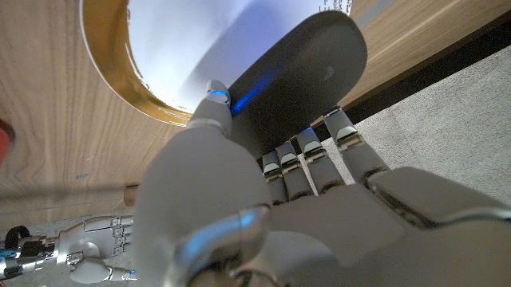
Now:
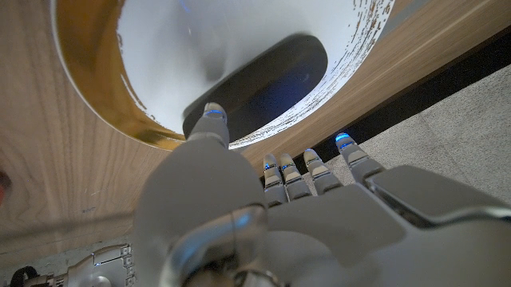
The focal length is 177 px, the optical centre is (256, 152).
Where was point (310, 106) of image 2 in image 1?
hidden
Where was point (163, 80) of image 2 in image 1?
[159, 52]
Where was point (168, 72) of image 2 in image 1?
[164, 45]
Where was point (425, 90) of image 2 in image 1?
[397, 87]
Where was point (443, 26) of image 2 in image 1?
[408, 29]
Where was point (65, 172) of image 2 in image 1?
[65, 132]
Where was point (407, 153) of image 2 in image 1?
[377, 142]
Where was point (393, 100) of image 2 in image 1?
[370, 94]
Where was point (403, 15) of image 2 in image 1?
[369, 16]
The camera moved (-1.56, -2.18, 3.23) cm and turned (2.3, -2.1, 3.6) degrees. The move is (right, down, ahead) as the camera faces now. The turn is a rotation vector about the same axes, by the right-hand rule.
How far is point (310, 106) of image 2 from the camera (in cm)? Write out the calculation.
In image 1: hidden, so can't triangulate
Depth by eye ≈ 25.7 cm
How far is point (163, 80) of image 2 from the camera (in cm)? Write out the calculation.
In image 1: (159, 52)
Lens distortion: small, but non-square pixels can throw off triangulation
Depth by eye ≈ 14.8 cm
